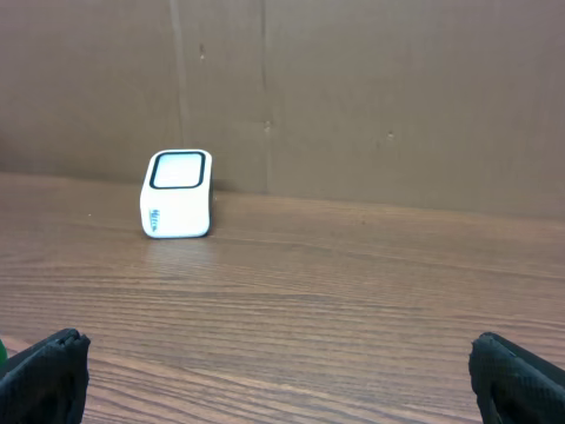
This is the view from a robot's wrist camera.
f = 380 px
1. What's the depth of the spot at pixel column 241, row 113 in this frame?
I'd say 61.0 cm.
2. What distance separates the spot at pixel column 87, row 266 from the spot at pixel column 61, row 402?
It's about 41.7 cm.
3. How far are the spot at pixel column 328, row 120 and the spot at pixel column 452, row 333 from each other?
It's about 35.3 cm.
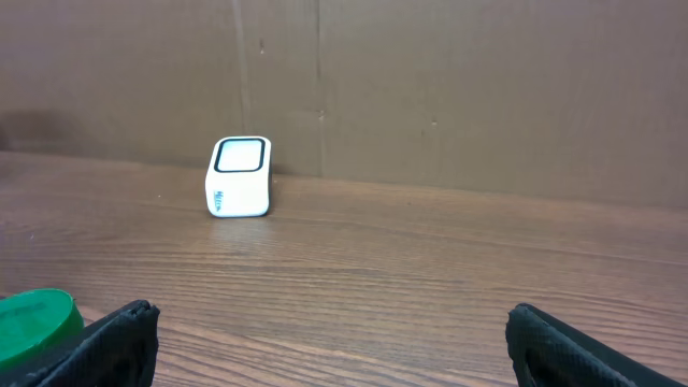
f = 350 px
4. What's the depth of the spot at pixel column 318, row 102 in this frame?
I'd say 60.1 cm.
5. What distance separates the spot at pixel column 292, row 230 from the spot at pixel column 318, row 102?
It's about 23.9 cm.
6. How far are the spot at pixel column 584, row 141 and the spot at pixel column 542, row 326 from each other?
It's about 57.6 cm.
